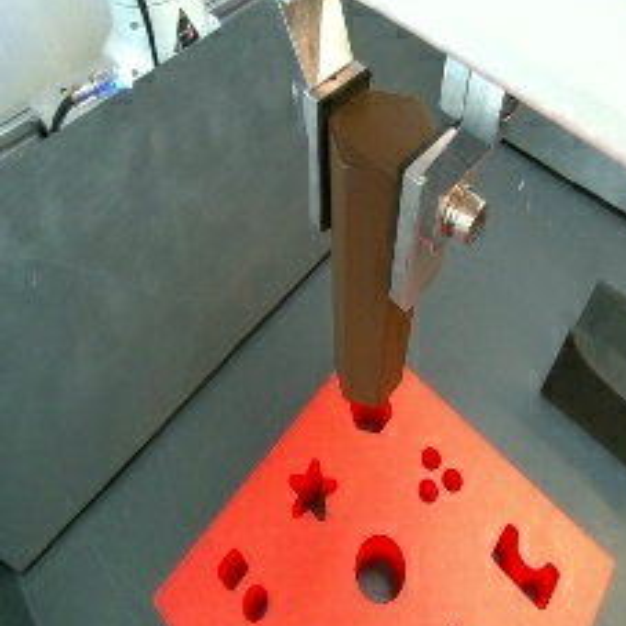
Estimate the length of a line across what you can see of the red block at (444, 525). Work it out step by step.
Physical size ~ 26.6 cm
Endpoints: (213, 525), (574, 525)
Apparent size = 574 - 213 = 361 px
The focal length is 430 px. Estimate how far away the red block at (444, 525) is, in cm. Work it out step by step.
Distance from the camera = focal length * physical size / apparent size = 430 * 26.6 / 361 = 31.7 cm
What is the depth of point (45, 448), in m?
0.35
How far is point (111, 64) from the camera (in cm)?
58.2
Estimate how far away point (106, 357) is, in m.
0.38
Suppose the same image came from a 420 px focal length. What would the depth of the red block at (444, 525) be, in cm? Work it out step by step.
Distance from the camera = focal length * physical size / apparent size = 420 * 26.6 / 361 = 30.9 cm
